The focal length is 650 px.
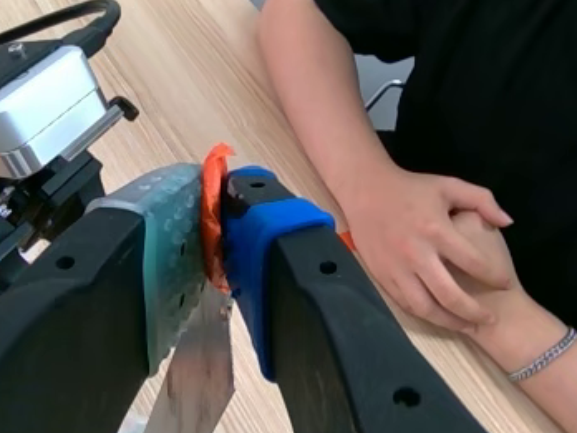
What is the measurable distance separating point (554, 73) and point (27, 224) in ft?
1.544

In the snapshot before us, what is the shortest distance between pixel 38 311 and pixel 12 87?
14.8 cm

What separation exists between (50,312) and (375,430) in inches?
1.58

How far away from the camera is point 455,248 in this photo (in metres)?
0.516

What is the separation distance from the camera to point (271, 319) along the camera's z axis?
0.349 feet

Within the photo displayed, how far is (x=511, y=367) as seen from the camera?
53.4 centimetres

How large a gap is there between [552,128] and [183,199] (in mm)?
526

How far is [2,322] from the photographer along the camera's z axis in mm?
74

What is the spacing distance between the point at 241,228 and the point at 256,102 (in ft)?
1.786

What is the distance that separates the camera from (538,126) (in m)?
0.580

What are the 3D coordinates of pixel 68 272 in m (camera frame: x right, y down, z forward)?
(-0.029, 0.007, 0.086)

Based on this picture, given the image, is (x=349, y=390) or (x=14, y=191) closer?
(x=349, y=390)

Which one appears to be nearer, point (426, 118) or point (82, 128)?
point (82, 128)

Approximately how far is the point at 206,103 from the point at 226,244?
507mm

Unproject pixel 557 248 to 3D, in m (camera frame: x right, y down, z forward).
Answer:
(0.246, 0.028, 0.600)

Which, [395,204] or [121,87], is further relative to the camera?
[121,87]

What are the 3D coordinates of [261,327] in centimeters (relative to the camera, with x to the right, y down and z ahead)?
(-0.5, 1.8, 10.9)

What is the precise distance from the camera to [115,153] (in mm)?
531

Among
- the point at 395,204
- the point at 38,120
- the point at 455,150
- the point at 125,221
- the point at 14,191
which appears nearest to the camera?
the point at 125,221

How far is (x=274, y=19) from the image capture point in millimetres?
665

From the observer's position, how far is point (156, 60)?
0.625 metres

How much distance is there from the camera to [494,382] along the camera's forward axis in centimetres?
53.9

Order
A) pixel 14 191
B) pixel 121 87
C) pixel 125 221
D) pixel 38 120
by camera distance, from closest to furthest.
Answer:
pixel 125 221, pixel 38 120, pixel 14 191, pixel 121 87
